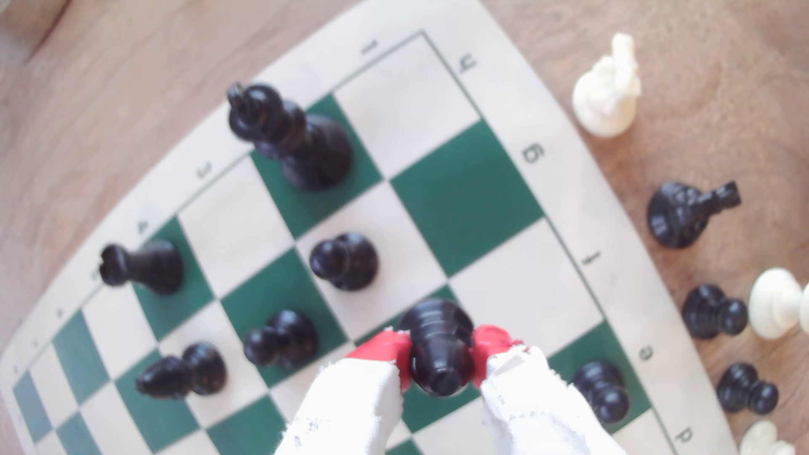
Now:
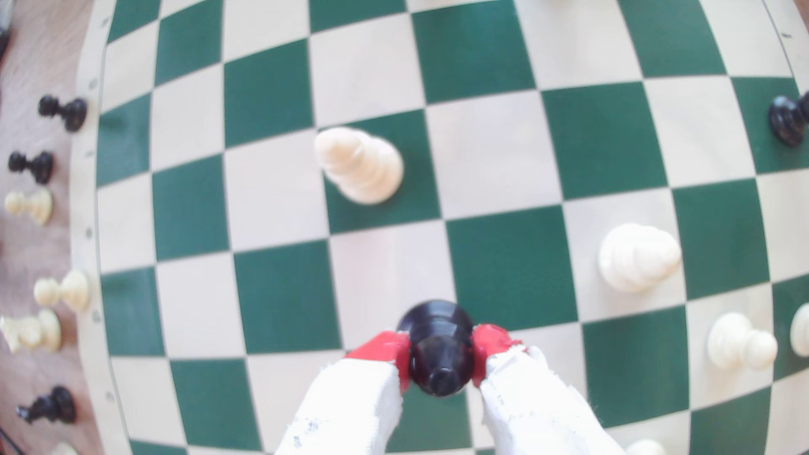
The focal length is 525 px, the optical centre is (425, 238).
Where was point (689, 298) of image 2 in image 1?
out of view
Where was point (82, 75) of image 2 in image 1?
out of view
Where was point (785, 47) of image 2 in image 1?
[587, 278]
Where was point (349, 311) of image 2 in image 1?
out of view
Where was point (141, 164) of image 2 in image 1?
out of view
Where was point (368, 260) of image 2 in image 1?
out of view
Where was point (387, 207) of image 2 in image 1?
out of view
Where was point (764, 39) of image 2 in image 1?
[553, 290]
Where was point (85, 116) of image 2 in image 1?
out of view
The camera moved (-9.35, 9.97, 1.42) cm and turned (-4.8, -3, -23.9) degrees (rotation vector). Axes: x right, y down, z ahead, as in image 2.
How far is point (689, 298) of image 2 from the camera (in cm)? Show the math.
Same point in image 1: out of view, so can't triangulate
Depth ≈ 14.6 cm
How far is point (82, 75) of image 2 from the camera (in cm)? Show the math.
Same point in image 1: out of view, so can't triangulate
Depth ≈ 19.3 cm
